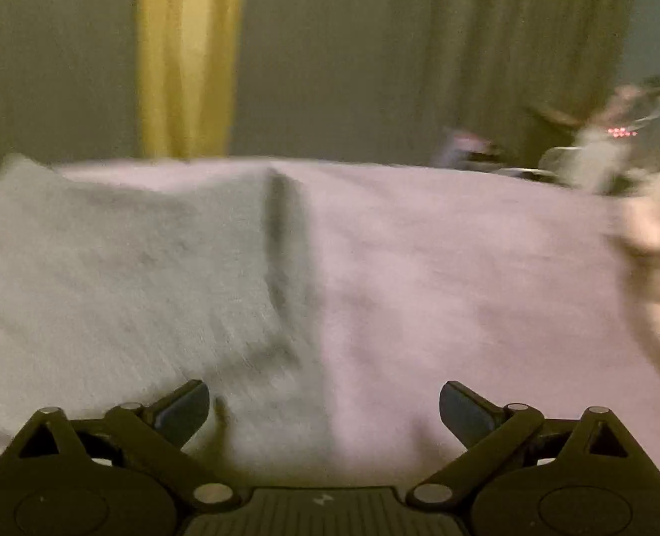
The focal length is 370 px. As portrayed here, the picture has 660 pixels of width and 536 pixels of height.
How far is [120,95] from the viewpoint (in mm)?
948

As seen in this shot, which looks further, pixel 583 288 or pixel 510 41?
pixel 510 41

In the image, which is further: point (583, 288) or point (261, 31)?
point (261, 31)

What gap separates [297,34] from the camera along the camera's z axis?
0.96m

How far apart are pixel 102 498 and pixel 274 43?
118.1cm

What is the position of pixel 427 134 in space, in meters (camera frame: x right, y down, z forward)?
(0.362, -0.502, 1.289)

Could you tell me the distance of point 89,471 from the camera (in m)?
0.05

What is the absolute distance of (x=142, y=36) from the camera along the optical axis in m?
0.84

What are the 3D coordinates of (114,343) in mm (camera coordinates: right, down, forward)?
(-126, 42, 188)

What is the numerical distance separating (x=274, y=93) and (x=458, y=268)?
3.156ft

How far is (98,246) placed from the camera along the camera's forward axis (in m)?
0.24

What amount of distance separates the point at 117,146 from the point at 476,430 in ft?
4.32

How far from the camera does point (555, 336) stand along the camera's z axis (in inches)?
12.72

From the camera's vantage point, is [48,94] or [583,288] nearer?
[583,288]

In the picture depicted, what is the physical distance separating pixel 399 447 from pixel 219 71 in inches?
44.26

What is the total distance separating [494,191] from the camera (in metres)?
0.54

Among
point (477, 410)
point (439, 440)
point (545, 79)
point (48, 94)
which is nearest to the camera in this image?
point (477, 410)

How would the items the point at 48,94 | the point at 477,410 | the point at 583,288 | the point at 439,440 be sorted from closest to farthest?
the point at 477,410 < the point at 439,440 < the point at 583,288 < the point at 48,94

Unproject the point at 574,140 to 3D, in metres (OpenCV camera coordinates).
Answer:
(0.871, -0.473, 1.064)

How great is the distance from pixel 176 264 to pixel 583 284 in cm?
45.9

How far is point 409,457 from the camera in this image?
8.70 inches

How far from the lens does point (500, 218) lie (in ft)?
1.54

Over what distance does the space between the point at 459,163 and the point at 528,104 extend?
54.4 cm
